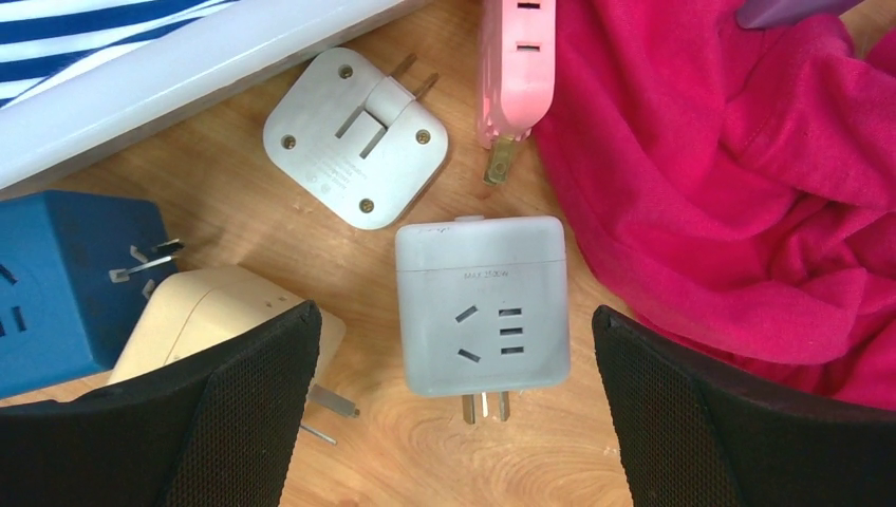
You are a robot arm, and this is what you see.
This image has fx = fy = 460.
(1) What's the sideways correction so the jaws line up with the basket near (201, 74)?
Solution: 2.1 in left
(2) Measured only along the gripper's pointing direction, how far away from the fingertips is the magenta cloth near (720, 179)?
Solution: 2.6 in
(3) From the fingertips, how far forward (along the gripper axis) is the basket?
Solution: 0.3 in
(4) If the gripper moves 4.4 in in the direction it points, is it still short of the white flat adapter, or not?
Solution: no
(5) Tell me which way, left or right, the TCP should go for the white flat adapter.
Solution: left
(6) Give the horizontal offset in the image from the fingertips to the magenta cloth.
Solution: 4.3 in right
